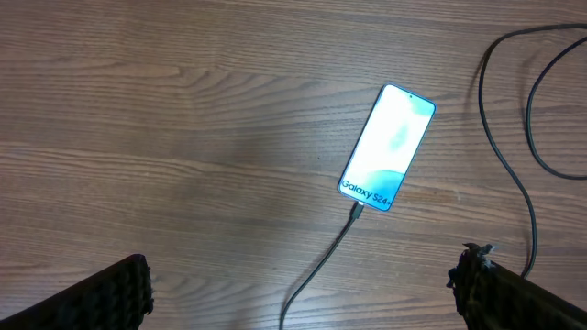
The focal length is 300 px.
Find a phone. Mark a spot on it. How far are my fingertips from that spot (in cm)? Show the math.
Where the fingertips would meet: pixel (291, 271), depth ≈ 9.5 cm
Phone: pixel (400, 118), depth ≈ 39.0 cm
Forward = object depth - fingertip depth = 39.0 - 9.5 = 29.5 cm
Right of the fingertips ≈ 14.0 cm
Down from the fingertips ≈ -9.5 cm
Straight-line distance = √(forward² + right² + down²) = √(29.5² + 14.0² + (-9.5)²) = 34.0 cm
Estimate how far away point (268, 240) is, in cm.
40.7
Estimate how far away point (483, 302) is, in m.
0.082
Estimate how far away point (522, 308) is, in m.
0.069
